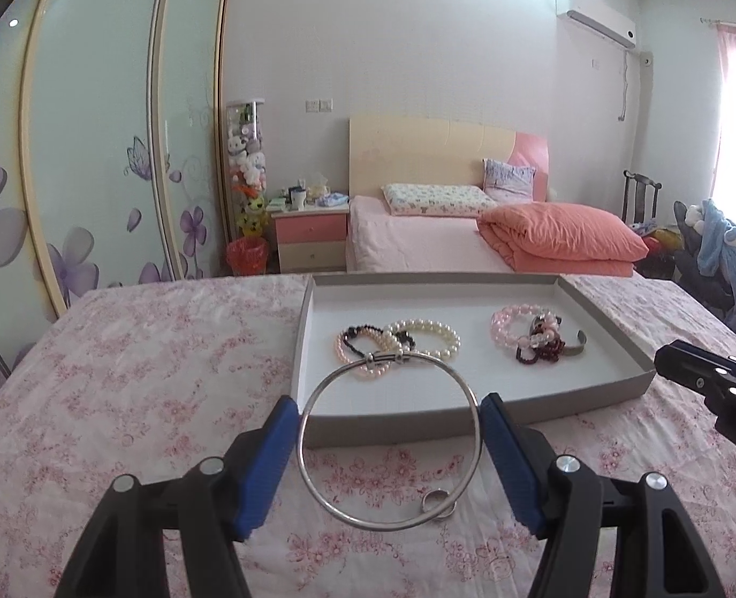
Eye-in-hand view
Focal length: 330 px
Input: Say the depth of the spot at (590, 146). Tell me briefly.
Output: The range from the camera to the spot at (590, 146) is 210.9 cm.
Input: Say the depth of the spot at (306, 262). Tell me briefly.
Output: The range from the camera to the spot at (306, 262) is 202.5 cm.
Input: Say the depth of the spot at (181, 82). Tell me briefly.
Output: The range from the camera to the spot at (181, 82) is 122.9 cm.
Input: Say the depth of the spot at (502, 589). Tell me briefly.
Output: The range from the camera to the spot at (502, 589) is 11.3 cm.
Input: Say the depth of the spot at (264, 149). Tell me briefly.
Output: The range from the camera to the spot at (264, 149) is 198.9 cm.
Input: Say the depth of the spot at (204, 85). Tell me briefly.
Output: The range from the camera to the spot at (204, 85) is 150.2 cm.
